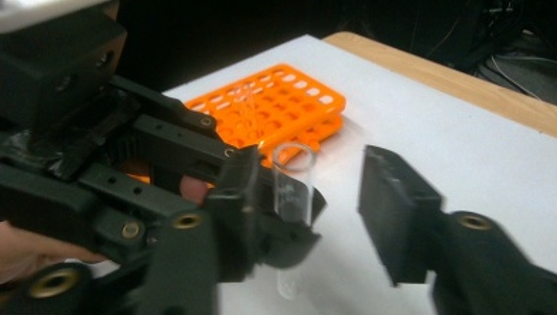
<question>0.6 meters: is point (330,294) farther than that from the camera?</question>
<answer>No.</answer>
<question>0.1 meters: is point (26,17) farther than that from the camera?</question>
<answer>No.</answer>
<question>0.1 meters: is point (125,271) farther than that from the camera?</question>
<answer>No.</answer>
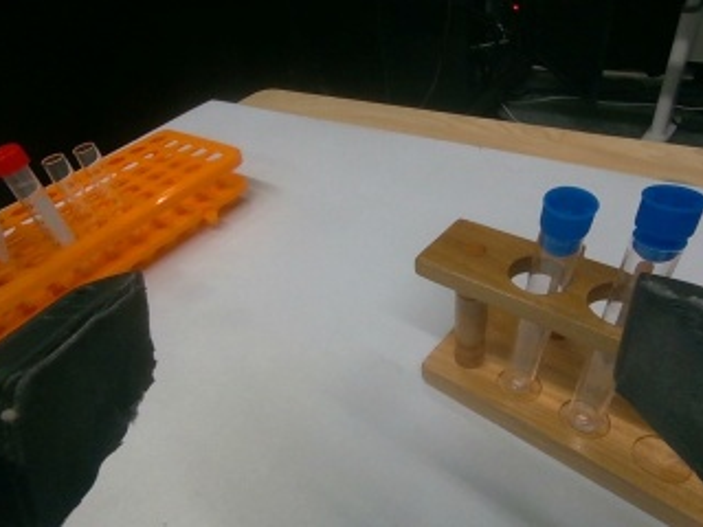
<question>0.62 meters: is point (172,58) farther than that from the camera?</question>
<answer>Yes.</answer>
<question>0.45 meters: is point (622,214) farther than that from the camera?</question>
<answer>No.</answer>
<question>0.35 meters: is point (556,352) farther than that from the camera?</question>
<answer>No.</answer>
